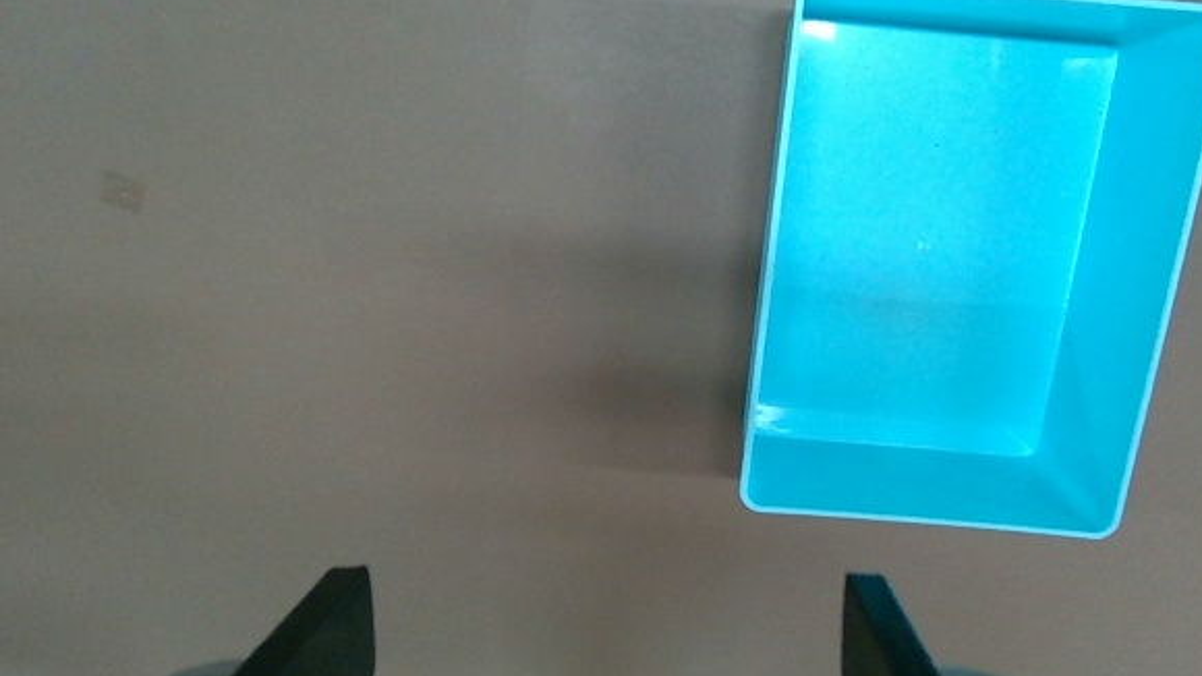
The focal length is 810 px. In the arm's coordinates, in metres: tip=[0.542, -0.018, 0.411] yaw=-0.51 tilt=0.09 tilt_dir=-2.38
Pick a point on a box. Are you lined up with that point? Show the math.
Box: at (1171, 260)
Where the gripper would land: (662, 269)
Offset right in the image ≈ 0.299 m
Offset up in the image ≈ 0.018 m
Image right, in the arm's axes = (cos(yaw), sin(yaw)) = (cos(-0.51), sin(-0.51)) = (0.873, -0.488)
Image up, in the arm's axes = (-sin(yaw), cos(yaw)) = (0.488, 0.873)
Move = offset right * image right + offset up * image up = 0.299 * (0.873, -0.488) + 0.018 * (0.488, 0.873) = (0.270, -0.130) m
Goal = tip + move = (0.542, -0.018) + (0.270, -0.130) = (0.812, -0.148) m
Distance to move = sqrt(0.270^2 + (-0.130)^2) = 0.300 m
Lined up (within 0.02 m)? 0.300 >= 0.02, so no
